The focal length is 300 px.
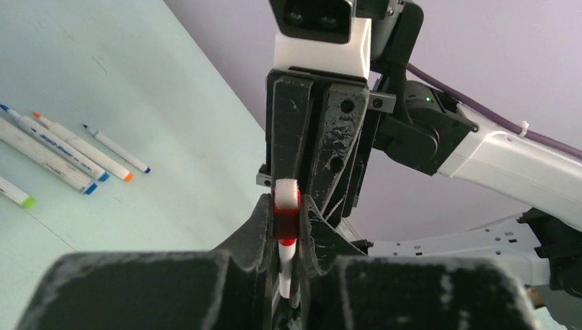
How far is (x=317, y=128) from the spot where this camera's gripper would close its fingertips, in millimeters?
50

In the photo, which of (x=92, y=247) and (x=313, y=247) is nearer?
(x=313, y=247)

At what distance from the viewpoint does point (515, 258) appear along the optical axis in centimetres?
32.6

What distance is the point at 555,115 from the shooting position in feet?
1.816

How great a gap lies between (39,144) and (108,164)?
0.063m

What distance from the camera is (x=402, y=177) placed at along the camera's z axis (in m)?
0.680

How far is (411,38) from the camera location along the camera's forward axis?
21.9cm

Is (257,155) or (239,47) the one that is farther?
(239,47)

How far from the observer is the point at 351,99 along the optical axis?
0.519ft

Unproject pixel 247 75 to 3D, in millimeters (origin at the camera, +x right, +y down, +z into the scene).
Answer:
(-101, -198, 651)

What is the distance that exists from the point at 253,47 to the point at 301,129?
51.3cm

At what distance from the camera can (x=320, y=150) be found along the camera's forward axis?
0.549 ft

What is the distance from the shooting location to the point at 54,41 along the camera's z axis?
0.355m

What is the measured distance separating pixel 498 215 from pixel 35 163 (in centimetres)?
82.5

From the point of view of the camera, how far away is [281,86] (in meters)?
0.163

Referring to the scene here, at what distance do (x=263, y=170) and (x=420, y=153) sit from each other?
132 millimetres

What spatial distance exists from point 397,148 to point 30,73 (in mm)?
388

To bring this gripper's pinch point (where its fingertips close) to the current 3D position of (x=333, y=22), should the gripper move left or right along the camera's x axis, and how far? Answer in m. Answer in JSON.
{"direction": "right", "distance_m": 0.023}

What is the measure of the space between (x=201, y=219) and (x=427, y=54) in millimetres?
496

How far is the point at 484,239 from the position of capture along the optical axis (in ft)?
1.170

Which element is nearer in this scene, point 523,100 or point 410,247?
point 410,247

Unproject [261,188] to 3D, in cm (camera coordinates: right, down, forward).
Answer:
(-5.9, 4.3, 55.0)

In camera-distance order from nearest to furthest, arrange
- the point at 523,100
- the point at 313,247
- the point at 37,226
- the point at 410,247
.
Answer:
1. the point at 313,247
2. the point at 37,226
3. the point at 410,247
4. the point at 523,100

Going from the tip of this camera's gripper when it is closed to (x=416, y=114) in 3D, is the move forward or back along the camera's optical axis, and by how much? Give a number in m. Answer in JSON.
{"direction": "forward", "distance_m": 0.089}

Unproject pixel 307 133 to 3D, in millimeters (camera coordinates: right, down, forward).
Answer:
(8, -19, 174)

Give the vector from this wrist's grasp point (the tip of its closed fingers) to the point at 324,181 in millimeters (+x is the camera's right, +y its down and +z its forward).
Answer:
(20, -9, 18)

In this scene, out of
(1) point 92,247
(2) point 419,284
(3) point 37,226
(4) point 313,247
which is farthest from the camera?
(1) point 92,247
